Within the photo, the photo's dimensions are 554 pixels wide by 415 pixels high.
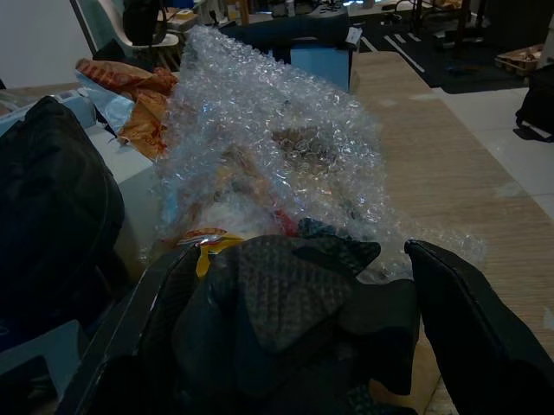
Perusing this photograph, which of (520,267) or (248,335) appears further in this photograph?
(520,267)

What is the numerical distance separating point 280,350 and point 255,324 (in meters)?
0.01

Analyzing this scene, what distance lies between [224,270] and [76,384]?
3.5cm

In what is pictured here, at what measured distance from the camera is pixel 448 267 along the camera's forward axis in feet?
0.28

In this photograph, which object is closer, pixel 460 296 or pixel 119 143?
pixel 460 296

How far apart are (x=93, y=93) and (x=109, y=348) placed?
21.0 cm

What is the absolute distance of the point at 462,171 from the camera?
259mm

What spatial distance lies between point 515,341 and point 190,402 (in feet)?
0.21

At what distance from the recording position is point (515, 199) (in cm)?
22.6

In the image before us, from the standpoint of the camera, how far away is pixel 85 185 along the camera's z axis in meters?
0.15

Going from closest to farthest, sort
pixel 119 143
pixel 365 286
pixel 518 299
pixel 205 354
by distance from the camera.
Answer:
1. pixel 205 354
2. pixel 365 286
3. pixel 518 299
4. pixel 119 143

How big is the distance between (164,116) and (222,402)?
17.1 centimetres

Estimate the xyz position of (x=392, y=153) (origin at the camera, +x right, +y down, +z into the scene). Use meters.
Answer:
(0.095, -0.042, 0.289)

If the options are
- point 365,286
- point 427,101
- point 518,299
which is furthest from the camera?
point 427,101

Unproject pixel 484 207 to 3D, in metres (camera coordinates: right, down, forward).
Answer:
(0.131, 0.001, 0.222)

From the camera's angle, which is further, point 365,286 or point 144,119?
point 144,119

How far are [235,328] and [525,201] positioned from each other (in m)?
0.22

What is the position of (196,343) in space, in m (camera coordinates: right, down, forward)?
(-0.016, 0.027, 0.069)

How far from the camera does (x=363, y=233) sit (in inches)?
5.28

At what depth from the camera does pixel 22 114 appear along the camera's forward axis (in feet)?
0.93

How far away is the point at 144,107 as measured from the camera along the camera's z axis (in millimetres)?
211

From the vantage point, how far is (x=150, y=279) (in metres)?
0.08

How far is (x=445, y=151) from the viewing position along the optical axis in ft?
0.94
